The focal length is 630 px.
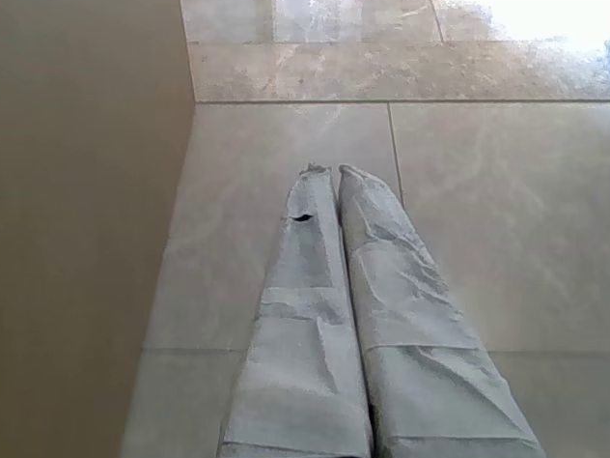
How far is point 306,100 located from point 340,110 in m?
0.08

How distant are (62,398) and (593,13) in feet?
5.08

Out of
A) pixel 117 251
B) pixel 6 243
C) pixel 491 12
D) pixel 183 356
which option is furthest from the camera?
pixel 491 12

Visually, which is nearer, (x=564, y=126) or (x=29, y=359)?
(x=29, y=359)

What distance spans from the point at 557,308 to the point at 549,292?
30mm

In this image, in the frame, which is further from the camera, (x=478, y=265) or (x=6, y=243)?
(x=478, y=265)

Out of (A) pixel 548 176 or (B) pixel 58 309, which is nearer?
(B) pixel 58 309

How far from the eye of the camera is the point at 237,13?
1.61 m

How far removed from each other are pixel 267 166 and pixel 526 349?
551 millimetres

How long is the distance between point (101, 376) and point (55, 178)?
252mm

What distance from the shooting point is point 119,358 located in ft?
2.52

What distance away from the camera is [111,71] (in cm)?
75.1

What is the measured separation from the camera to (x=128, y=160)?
82.4cm

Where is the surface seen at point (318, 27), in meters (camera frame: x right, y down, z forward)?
(0.030, -0.498, 1.552)

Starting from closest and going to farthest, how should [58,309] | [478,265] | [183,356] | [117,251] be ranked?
[58,309] → [117,251] → [183,356] → [478,265]

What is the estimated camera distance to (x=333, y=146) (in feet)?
3.99

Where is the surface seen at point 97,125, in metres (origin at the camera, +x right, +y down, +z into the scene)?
(-0.235, -0.117, 0.701)

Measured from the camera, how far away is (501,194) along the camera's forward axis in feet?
3.66

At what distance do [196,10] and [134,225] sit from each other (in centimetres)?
96.6

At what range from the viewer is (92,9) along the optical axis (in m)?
0.68

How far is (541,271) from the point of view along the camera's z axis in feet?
3.25

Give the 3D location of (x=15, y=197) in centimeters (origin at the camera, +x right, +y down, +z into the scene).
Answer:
(-23.4, -2.5, 49.9)

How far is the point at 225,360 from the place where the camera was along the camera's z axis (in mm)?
878
